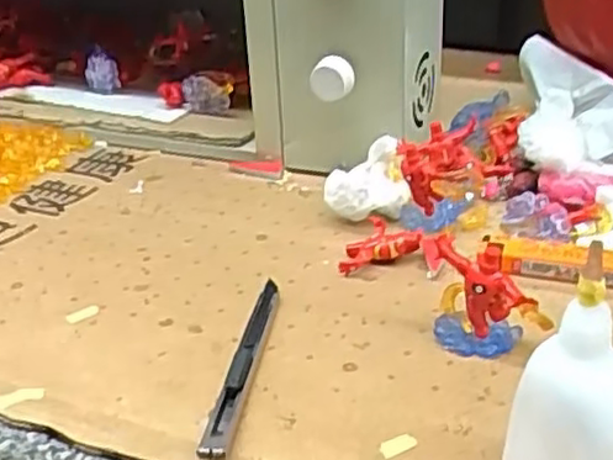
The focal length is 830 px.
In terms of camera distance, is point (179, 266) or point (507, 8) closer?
point (179, 266)

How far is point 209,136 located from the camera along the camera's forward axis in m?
0.630

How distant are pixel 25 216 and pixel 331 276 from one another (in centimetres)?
22.9

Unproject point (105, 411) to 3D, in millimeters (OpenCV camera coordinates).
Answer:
(-88, 79, 358)

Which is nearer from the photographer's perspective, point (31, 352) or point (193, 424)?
point (193, 424)

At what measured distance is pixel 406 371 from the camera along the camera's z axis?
373 mm

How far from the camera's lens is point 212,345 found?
39.7 cm

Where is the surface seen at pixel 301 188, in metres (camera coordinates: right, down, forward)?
(-0.003, -0.028, 0.563)

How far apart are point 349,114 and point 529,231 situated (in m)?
0.162

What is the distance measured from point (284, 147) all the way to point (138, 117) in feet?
0.501

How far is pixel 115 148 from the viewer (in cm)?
64.7

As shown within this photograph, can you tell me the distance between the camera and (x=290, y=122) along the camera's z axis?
1.893 ft

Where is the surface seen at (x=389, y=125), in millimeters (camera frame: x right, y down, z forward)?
(55, -70, 564)

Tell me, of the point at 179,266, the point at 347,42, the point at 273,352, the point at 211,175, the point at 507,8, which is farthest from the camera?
the point at 507,8

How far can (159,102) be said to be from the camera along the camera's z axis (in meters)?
0.677

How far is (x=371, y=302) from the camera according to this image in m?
0.427

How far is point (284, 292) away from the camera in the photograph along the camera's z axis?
1.429 feet

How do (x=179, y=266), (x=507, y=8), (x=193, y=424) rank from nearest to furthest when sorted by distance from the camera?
(x=193, y=424)
(x=179, y=266)
(x=507, y=8)

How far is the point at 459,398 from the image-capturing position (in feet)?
1.156

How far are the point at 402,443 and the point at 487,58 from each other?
0.548 metres

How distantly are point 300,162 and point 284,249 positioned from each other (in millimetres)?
121

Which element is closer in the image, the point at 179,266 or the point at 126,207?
the point at 179,266

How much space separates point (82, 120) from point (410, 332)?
395 millimetres
